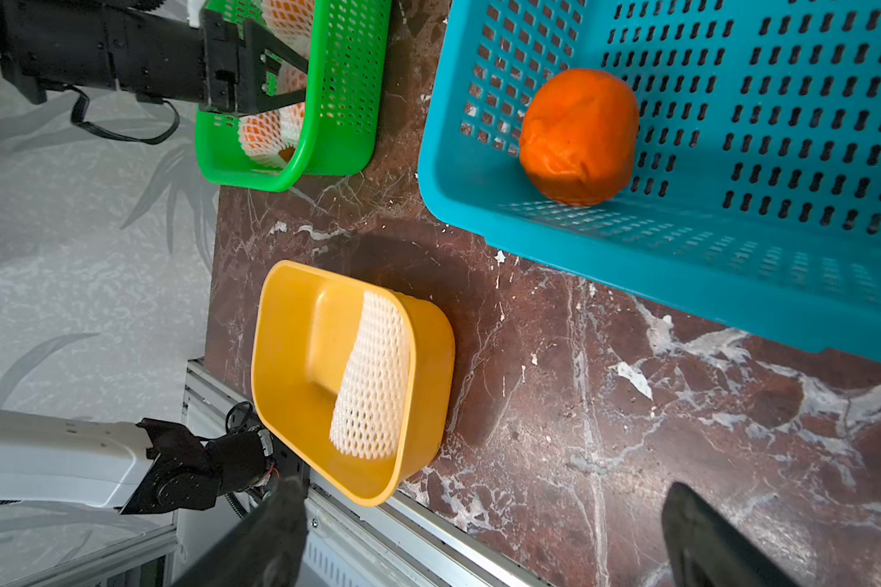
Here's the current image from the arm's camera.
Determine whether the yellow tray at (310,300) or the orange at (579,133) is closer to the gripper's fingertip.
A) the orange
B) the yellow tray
A)
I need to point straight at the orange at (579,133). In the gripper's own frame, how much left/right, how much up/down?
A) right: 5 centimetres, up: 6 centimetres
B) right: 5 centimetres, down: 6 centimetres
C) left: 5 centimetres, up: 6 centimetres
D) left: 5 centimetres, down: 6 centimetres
A)
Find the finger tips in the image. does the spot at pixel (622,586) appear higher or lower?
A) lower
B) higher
A)
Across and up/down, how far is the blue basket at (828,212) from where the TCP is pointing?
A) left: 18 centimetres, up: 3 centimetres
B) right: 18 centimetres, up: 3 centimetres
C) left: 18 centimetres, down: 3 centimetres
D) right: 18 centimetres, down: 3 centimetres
B)
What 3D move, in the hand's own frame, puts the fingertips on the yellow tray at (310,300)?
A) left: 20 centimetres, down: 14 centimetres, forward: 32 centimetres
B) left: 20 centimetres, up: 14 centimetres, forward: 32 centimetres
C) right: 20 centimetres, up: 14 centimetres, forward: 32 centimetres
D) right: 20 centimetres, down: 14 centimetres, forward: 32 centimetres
A)
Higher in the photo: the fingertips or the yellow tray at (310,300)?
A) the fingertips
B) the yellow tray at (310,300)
B)
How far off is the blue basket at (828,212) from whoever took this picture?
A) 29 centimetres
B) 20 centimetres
B)
